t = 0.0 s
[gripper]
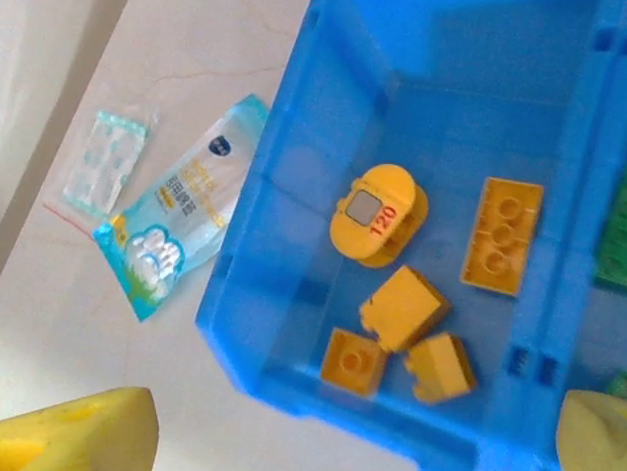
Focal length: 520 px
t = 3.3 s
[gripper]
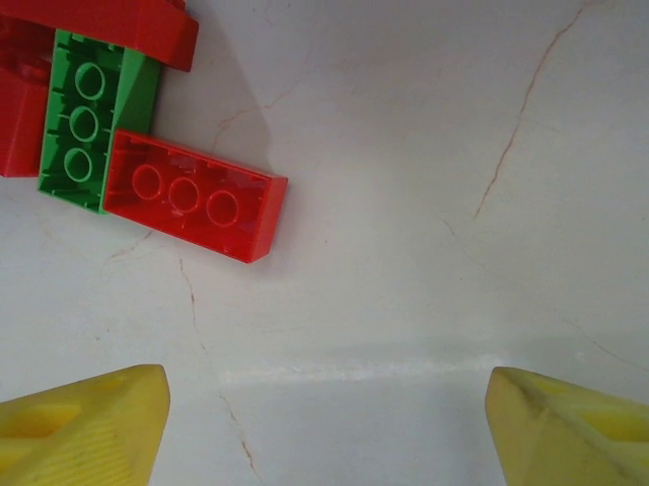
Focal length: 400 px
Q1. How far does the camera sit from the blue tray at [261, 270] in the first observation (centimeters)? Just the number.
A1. 27.5

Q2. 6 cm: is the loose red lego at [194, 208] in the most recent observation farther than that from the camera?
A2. Yep

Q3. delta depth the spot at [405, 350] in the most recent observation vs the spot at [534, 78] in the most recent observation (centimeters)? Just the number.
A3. 2.6

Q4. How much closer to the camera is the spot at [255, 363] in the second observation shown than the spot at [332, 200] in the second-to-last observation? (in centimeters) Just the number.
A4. 15.0

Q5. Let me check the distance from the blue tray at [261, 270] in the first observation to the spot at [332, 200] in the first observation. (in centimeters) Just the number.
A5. 7.4

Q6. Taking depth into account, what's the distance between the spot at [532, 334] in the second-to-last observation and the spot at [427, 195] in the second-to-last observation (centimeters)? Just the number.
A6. 15.7

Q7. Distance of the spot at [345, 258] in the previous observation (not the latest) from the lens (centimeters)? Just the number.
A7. 34.9

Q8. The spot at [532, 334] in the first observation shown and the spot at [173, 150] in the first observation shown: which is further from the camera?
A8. spot at [173, 150] in the first observation shown

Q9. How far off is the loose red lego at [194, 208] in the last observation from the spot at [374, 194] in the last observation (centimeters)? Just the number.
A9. 6.6

